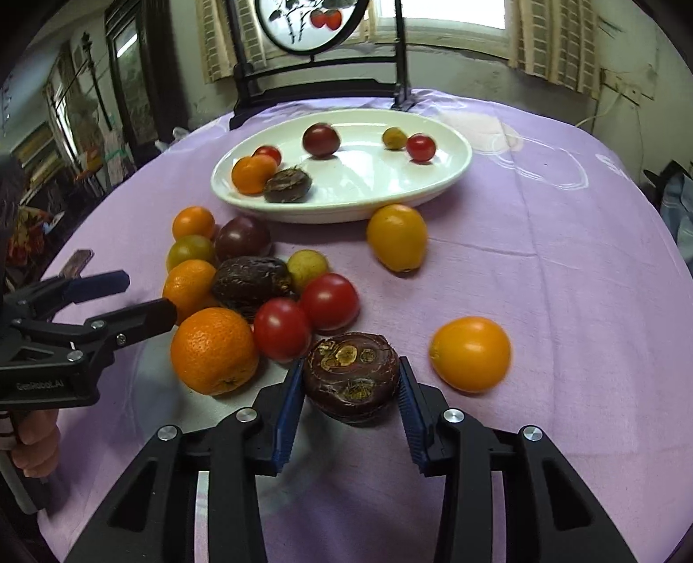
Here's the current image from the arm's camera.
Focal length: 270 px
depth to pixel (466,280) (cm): 16.2
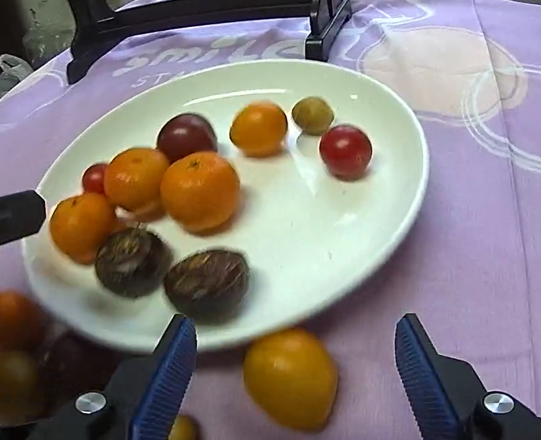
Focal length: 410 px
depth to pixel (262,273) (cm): 21.1
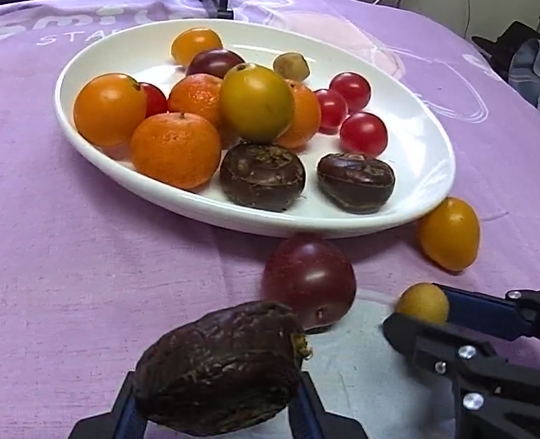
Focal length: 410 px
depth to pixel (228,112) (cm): 20.0
